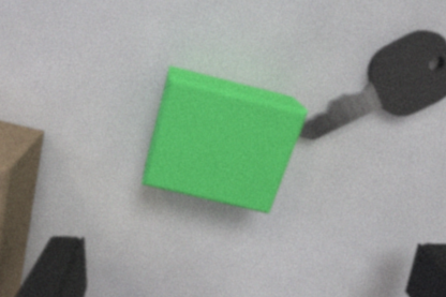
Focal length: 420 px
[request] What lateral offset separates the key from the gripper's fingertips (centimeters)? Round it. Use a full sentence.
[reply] Measured left/right from the fingertips, the key sits 4 centimetres to the right.
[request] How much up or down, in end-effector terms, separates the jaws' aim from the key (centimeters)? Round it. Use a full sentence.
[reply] According to the wrist camera, the key sits relative to the claw's center line at 5 centimetres up.
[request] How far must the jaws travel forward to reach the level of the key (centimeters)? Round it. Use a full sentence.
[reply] To be level with the key, the gripper must still advance 1 centimetre.
